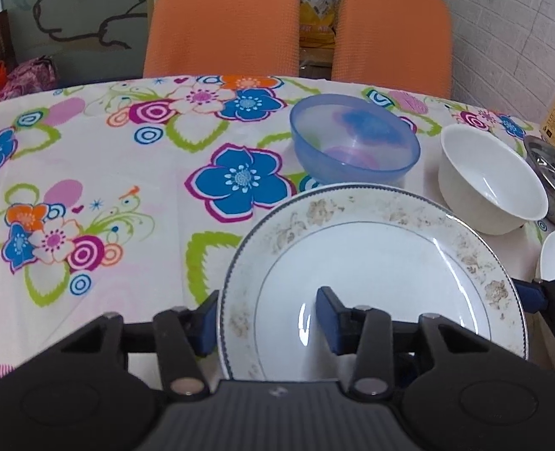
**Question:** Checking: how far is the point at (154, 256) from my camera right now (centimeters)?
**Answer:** 18.1 centimeters

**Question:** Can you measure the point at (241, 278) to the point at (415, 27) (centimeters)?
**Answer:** 86.6 centimeters

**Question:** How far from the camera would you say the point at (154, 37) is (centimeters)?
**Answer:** 61.1 centimeters

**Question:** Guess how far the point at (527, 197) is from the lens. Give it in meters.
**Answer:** 0.214 meters

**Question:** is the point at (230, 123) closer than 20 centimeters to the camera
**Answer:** No

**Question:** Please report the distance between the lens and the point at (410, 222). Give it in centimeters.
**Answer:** 18.2 centimeters

